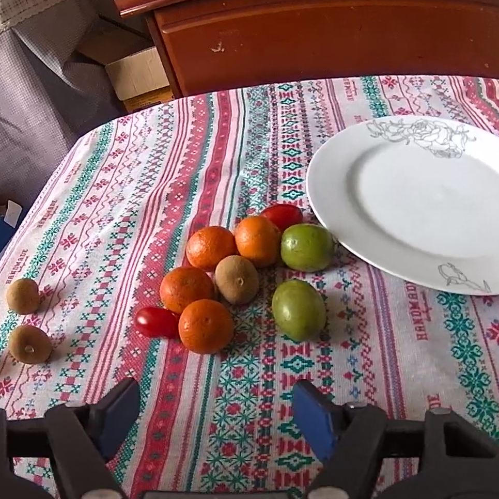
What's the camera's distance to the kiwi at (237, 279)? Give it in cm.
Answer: around 22.0 cm
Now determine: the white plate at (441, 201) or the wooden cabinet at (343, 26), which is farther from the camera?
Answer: the wooden cabinet
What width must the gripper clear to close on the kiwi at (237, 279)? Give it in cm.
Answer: around 2.9 cm
